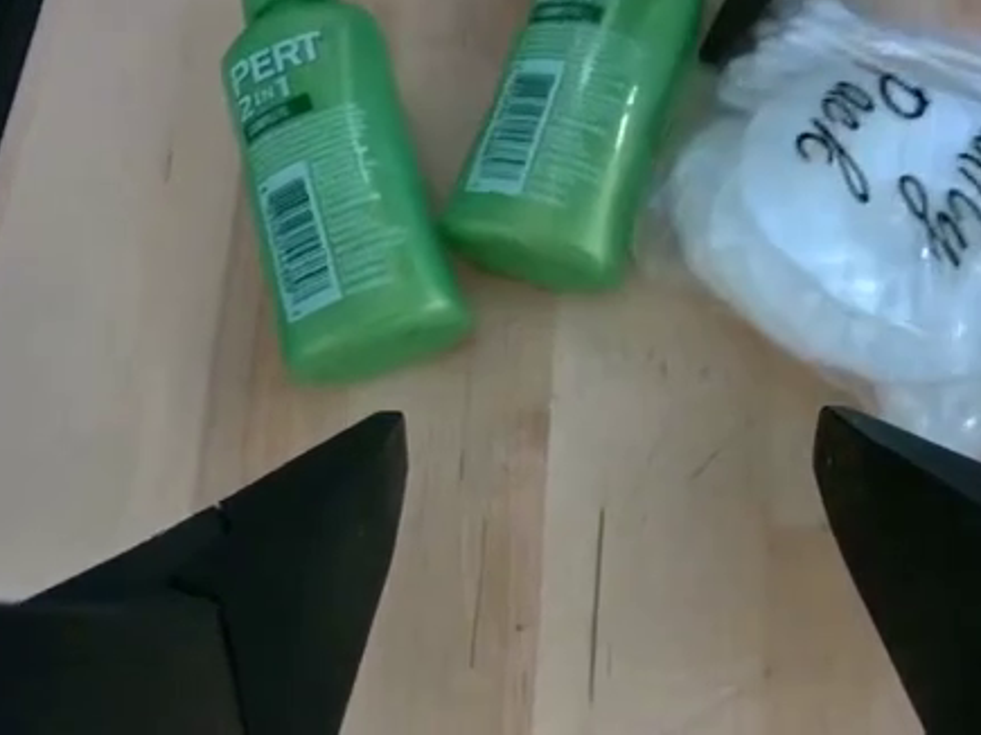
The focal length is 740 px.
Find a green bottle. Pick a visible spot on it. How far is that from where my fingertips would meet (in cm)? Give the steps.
Where the fingertips would meet: pixel (629, 449), depth ~ 10.9 cm
Green bottle: pixel (373, 310), depth ~ 13.6 cm
Ahead = object depth - fingertip depth = 13.6 - 10.9 = 2.7 cm
Right of the fingertips ~ -4.5 cm
Down from the fingertips ~ -2.1 cm
Distance = sqrt(ahead**2 + right**2 + down**2) = sqrt(2.7**2 + (-4.5)**2 + (-2.1)**2) = 5.7 cm
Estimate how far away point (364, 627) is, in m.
0.089
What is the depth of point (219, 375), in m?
0.160
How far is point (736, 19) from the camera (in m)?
0.157
